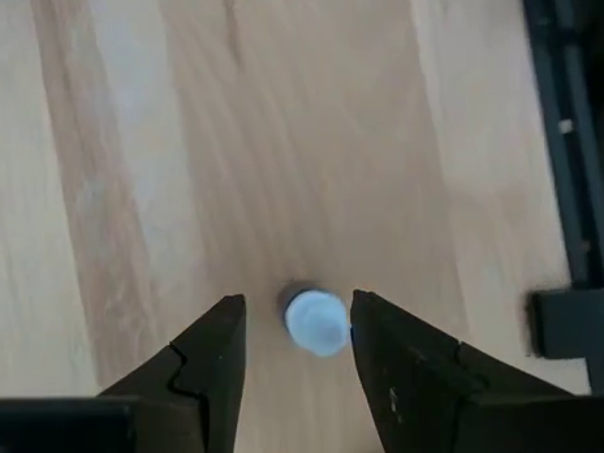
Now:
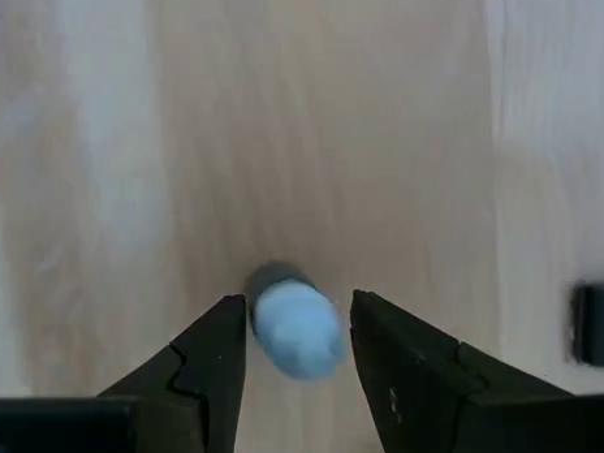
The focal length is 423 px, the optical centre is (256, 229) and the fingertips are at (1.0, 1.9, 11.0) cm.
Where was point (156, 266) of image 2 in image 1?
[196, 292]
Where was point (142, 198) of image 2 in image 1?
[183, 242]
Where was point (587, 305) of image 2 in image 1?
[537, 309]
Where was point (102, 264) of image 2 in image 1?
[155, 296]
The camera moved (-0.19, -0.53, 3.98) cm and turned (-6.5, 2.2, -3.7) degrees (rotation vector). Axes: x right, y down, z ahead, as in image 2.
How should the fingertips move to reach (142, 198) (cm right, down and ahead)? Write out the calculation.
Same point in image 1: (183, 242)
Lens distortion: small
With the camera's turn undone = (183, 242) rotated by (6.5, -2.2, 3.7) degrees = (167, 189)
Shift in x = 167 - 142 = 25 px
Pixels from centre = 167 - 256 = -89 px
Depth = (focal length * move right - pixels from centre * move ahead) / shift = (423 * (-0.19) - (-89) * 3.98) / 25 = (-80.37 - (-354.22)) / 25 = 273.85 / 25 = 11.0 cm
Right of the camera = (x - centre x) * depth / focal length = (142 - 256) * 11.0 / 423 = -3.0 cm
Down from the camera = (y - centre y) * depth / focal length = (198 - 229) * 11.0 / 423 = -0.8 cm
Offset = (right, down, depth) - fingertips = (-3.0, -0.8, 11.0) - (1.0, 1.9, 11.0) = (-4.0, -2.7, 0.0) cm
Between the fingers? no
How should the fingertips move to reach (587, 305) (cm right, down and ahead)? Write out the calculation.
Same point in image 1: (537, 309)
Lens distortion: small
With the camera's turn undone = (537, 309) rotated by (6.5, -2.2, 3.7) degrees = (506, 275)
Shift in x = 506 - 587 = -81 px
Pixels from centre = 506 - 256 = 250 px
Depth = (focal length * move right - pixels from centre * move ahead) / shift = (423 * (-0.19) - 250 * 3.98) / (-81) = (-80.37 - 995) / (-81) = -1075.37 / (-81) = 13.3 cm
Right of the camera ≈ 10.6 cm
Down from the camera ≈ 2.4 cm
Offset = (right, down, depth) - fingertips = (10.6, 2.4, 13.3) - (1.0, 1.9, 11.0) = (9.6, 0.5, 2.3) cm
Between the fingers? no
